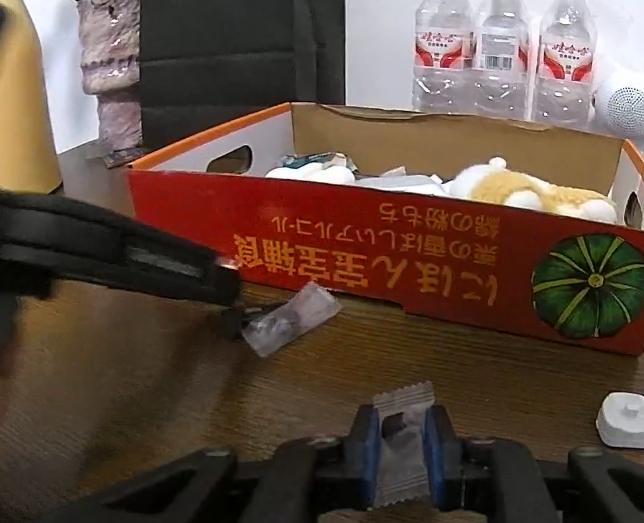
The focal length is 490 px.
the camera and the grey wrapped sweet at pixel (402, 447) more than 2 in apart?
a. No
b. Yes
b. Yes

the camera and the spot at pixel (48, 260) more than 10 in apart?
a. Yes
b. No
b. No

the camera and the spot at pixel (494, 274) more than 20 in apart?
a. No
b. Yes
a. No

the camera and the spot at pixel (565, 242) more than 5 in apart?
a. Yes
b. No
a. Yes

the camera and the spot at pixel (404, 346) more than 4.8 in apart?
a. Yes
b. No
a. Yes

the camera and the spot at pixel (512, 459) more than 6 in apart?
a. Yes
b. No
b. No

